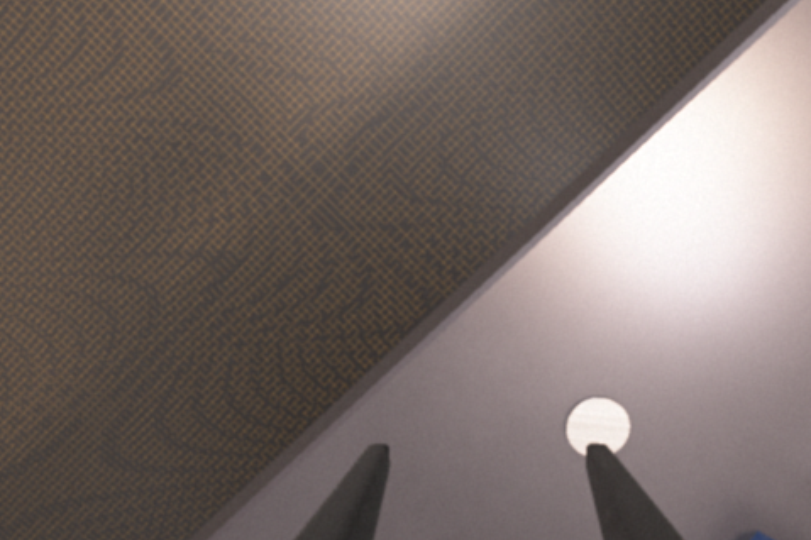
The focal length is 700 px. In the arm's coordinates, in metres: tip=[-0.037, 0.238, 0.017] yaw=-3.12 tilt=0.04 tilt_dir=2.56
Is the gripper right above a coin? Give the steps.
Coin: pixel (598, 424)
Where the gripper would land: (475, 313)
Gap right in the image ≈ 0.038 m
Gap up in the image ≈ -0.036 m
Image right, in the arm's axes = (cos(yaw), sin(yaw)) = (cos(-3.12), sin(-3.12)) = (-1.000, -0.022)
Image up, in the arm's axes = (-sin(yaw), cos(yaw)) = (0.022, -1.000)
Move = gap right · image right + gap up · image up = 0.038 · (-1.000, -0.022) + (-0.036) · (0.022, -1.000) = (-0.039, 0.035) m
New position = tip + move = (-0.037, 0.238) + (-0.039, 0.035) = (-0.076, 0.273) m
Length of the move = √((-0.039)² + 0.035²) = 0.052 m
Lined up (within 0.02 m)? 0.052 ≥ 0.02, so no
